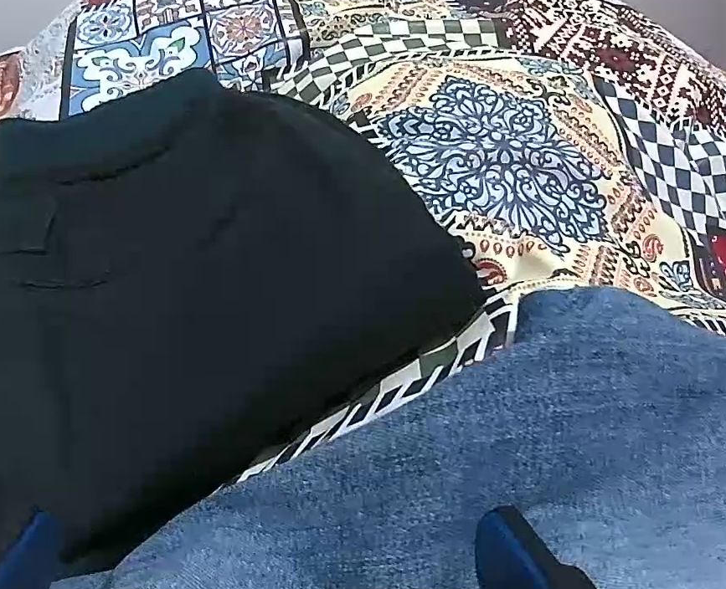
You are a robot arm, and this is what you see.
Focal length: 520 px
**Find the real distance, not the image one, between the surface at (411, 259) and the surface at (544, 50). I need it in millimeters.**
330 millimeters.

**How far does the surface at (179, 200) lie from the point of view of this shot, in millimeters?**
251 millimeters.

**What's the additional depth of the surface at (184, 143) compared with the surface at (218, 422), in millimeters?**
130 millimeters.

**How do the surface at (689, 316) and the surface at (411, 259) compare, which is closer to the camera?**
The surface at (411, 259).

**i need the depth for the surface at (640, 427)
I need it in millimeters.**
115 millimeters.

